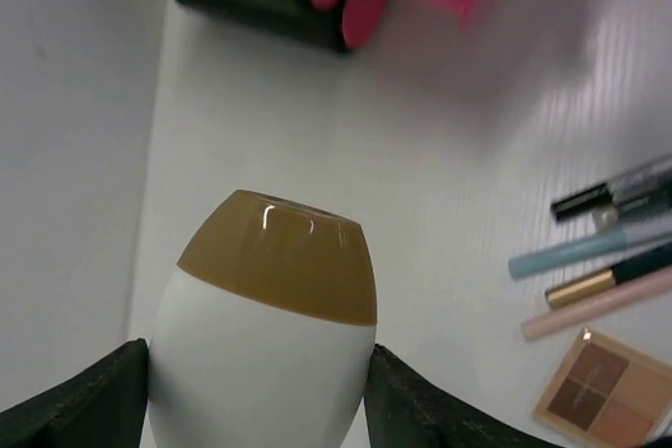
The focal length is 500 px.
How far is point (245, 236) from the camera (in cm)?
12.6
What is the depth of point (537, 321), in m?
0.334
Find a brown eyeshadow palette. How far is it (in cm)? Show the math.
Pixel: (611, 397)
Edges: (589, 445), (637, 351)
Span in pixels = sqrt((637 - 589)^2 + (445 - 351)^2) = 106 px
True span: about 6.7 cm
Distance from the camera = focal length * true span / span in pixels = 500 * 6.7 / 106 = 31.6 cm
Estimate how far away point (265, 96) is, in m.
0.464
